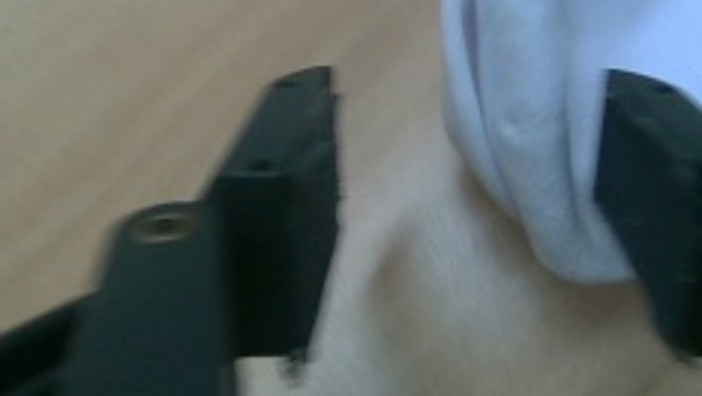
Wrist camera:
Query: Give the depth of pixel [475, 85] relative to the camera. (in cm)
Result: 10.4
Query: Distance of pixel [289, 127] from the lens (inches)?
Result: 3.5
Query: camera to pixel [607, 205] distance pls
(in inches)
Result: 3.6
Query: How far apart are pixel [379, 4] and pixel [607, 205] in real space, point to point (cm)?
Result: 8.1
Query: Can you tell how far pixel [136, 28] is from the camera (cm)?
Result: 16.6
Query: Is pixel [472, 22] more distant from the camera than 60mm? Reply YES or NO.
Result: YES
